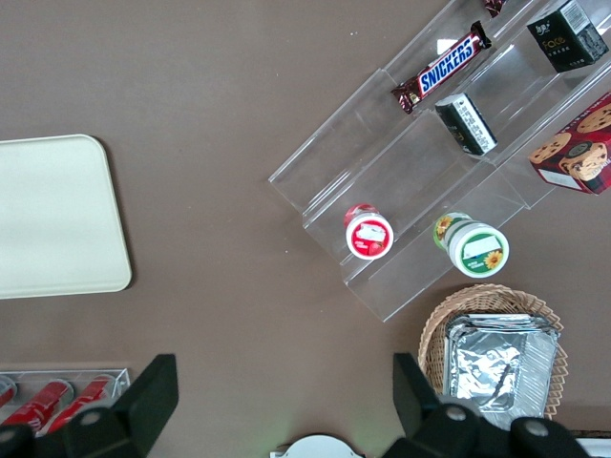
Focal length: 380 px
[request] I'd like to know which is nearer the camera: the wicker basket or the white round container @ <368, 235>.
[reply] The white round container is closer.
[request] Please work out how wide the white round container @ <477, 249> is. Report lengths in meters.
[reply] It's about 0.051 metres across.
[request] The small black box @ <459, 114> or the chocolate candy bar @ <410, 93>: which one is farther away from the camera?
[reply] The farther one is the chocolate candy bar.
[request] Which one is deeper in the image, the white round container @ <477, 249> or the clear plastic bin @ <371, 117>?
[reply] That would be the clear plastic bin.
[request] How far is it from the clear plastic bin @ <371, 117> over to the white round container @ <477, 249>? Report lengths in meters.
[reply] Around 0.273 metres, point to point.
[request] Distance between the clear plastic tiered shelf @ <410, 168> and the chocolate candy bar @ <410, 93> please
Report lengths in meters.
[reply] It's about 0.128 metres.
